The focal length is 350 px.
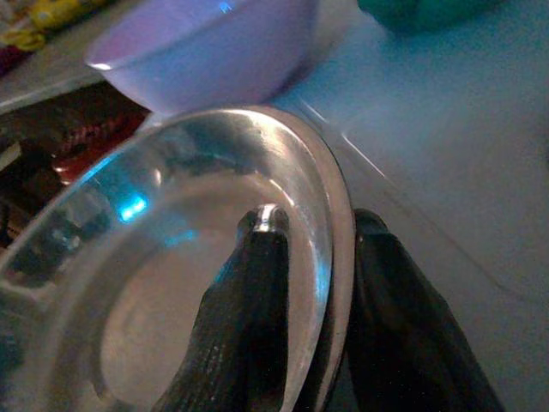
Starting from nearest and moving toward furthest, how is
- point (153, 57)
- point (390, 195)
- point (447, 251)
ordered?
point (447, 251) < point (390, 195) < point (153, 57)

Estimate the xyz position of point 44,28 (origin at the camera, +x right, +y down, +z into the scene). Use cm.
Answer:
(-54.4, -41.0, 82.0)

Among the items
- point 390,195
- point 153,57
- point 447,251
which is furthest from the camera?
point 153,57

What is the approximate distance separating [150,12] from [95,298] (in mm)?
184

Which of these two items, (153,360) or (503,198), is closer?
(503,198)

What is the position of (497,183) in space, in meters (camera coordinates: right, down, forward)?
(0.068, -0.005, 0.104)

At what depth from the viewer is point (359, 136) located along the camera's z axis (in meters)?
0.140

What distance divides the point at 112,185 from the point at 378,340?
0.158m

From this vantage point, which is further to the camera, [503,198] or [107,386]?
[107,386]

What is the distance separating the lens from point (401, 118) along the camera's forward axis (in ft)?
0.457

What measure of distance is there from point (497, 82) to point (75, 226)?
0.657 feet

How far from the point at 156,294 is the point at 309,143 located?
0.326ft

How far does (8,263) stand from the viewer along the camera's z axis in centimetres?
15.9

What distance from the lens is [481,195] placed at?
0.103 metres

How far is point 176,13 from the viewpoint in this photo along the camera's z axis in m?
0.233

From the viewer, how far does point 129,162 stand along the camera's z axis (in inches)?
6.89

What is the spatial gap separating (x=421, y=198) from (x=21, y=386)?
0.546 feet

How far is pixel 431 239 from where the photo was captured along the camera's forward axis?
10.0 cm

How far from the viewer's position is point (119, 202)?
0.179 metres

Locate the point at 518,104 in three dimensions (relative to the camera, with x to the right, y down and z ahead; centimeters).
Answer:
(8.5, -3.4, 11.8)

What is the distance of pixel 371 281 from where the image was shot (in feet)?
0.215

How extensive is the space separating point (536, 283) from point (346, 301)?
50 millimetres

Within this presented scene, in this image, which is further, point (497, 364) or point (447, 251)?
point (447, 251)
